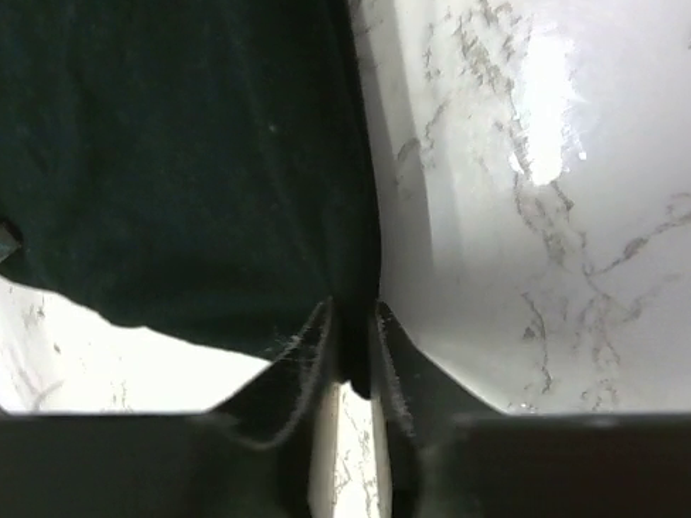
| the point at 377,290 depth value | 14.8 cm |
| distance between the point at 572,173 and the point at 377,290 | 6.1 cm |
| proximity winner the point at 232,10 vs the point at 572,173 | the point at 572,173 |
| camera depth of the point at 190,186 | 18.3 cm |
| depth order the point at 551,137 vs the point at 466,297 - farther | the point at 466,297 |
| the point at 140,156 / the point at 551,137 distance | 14.6 cm |
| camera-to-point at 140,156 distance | 19.7 cm |
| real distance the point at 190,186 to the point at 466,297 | 10.0 cm |
